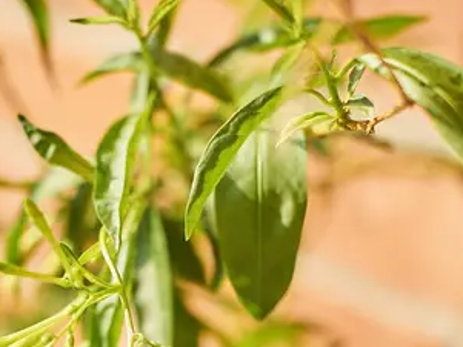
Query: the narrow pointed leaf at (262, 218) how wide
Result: 1.7 cm
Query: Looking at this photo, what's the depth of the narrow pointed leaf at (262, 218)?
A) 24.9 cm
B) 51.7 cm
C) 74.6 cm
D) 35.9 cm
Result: D
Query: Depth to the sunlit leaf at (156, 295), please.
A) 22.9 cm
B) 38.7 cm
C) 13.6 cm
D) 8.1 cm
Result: B
